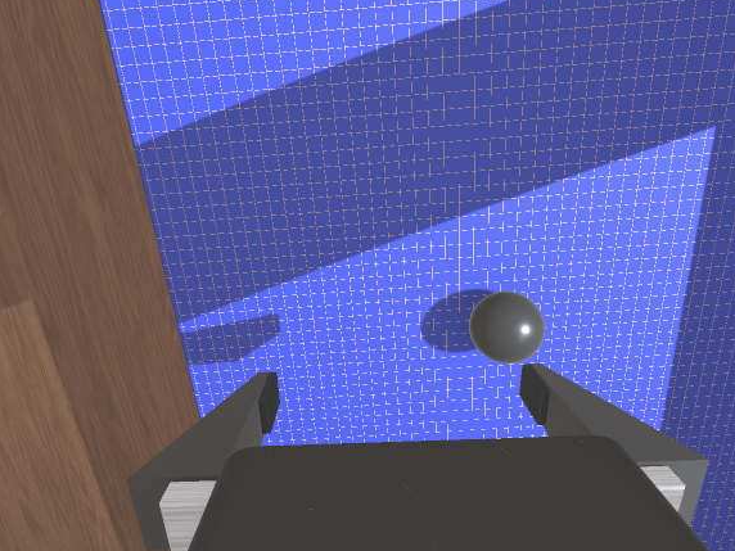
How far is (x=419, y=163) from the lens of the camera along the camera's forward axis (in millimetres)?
221

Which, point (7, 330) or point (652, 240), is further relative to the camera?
point (7, 330)

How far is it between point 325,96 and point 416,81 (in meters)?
0.05

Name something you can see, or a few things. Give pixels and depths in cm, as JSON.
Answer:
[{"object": "ball", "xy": [506, 328], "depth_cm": 21.1}]

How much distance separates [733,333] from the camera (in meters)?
0.25

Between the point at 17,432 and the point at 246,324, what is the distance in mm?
1451

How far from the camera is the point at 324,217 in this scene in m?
0.23

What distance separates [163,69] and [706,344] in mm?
346

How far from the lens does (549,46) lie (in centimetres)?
20.3

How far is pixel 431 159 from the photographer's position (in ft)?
0.72

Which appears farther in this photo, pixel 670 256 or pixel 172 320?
pixel 172 320

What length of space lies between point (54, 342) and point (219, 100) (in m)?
1.25

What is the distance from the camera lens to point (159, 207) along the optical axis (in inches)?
9.02

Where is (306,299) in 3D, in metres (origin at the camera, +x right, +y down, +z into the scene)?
(-0.036, 0.014, 0.247)

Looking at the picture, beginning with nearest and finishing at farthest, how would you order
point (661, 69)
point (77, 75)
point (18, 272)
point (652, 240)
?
point (661, 69) < point (652, 240) < point (77, 75) < point (18, 272)

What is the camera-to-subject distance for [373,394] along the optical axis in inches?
10.55

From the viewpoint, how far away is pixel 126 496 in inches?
51.85

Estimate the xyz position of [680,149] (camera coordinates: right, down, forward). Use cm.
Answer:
(16.5, -6.6, 21.8)
